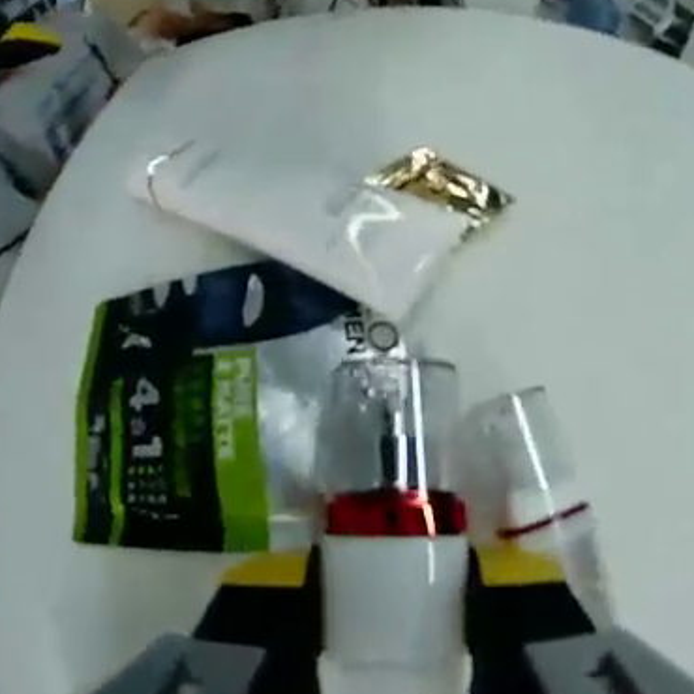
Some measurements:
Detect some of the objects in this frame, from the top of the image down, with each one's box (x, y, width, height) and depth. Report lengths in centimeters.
white squeeze tube: [129, 137, 336, 186], 14.2 cm
gold foil packet: [368, 148, 146, 90], 18.5 cm
white squeeze tube: [460, 386, 153, 244], 11.4 cm

